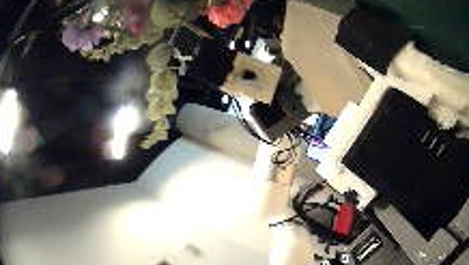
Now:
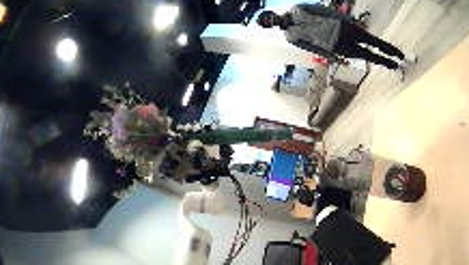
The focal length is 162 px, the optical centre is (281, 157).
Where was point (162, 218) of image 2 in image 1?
[202, 171]
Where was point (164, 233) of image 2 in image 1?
[204, 185]
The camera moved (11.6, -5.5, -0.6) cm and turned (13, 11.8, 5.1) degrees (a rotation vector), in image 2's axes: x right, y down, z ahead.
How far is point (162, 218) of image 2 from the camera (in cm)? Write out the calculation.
Match in image 1: (202, 171)
Lens distortion: too large to triangulate
Depth: about 184.5 cm
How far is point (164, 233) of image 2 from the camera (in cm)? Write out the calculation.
Match in image 1: (204, 185)
Lens distortion: too large to triangulate
Depth: about 165.9 cm
